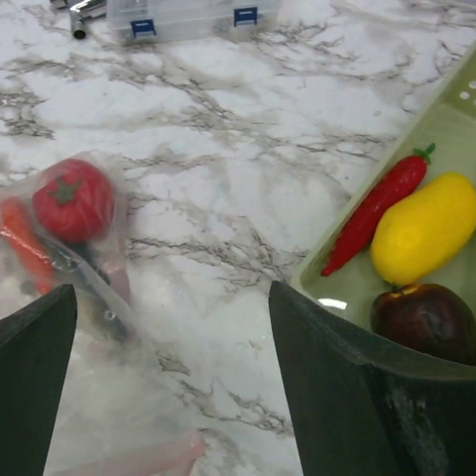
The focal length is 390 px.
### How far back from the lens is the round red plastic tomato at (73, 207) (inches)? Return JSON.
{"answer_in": 14.1}

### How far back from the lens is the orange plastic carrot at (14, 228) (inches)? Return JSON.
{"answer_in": 14.7}

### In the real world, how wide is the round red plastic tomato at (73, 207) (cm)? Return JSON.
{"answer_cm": 6.9}

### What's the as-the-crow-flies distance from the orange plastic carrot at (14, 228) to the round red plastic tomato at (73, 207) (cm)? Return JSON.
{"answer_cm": 6.7}

